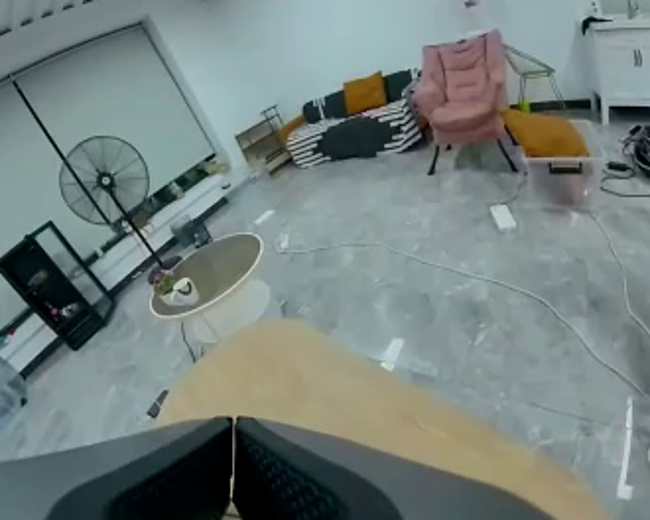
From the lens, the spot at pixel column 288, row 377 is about sixty-seven centimetres away.
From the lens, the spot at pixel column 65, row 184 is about one hundred eighty-eight centimetres away.
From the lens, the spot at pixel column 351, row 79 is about three hundred fifty-one centimetres away.
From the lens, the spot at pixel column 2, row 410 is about one hundred thirty-eight centimetres away.
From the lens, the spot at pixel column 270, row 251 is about two hundred twenty-four centimetres away.
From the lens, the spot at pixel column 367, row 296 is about one hundred fifty-one centimetres away.
